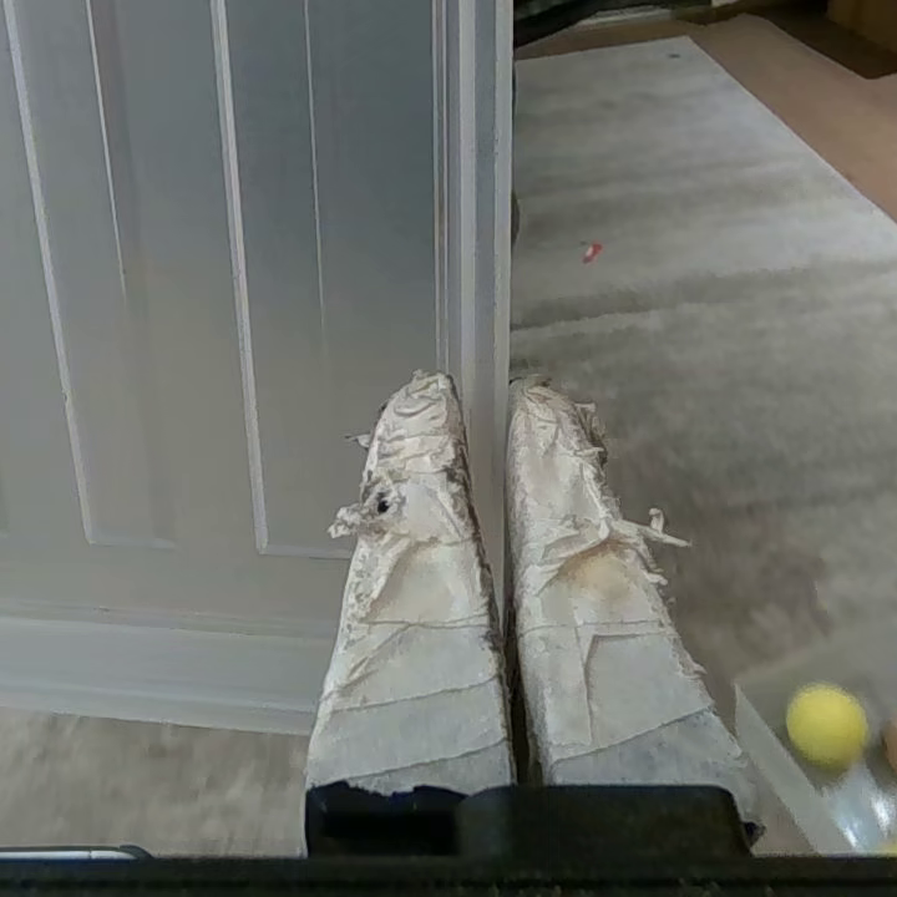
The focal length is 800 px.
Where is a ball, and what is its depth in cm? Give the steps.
Location: (826, 728)
Edges: (808, 764), (845, 690)
Apparent size = sqrt((845 - 808)^2 + (764 - 690)^2) = 83 px
True size: about 7.2 cm
Depth = focal length * true size / apparent size = 800 * 7.2 / 83 = 69.4 cm
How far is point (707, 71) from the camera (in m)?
1.96
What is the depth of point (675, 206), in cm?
148.1
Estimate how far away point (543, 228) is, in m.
1.47
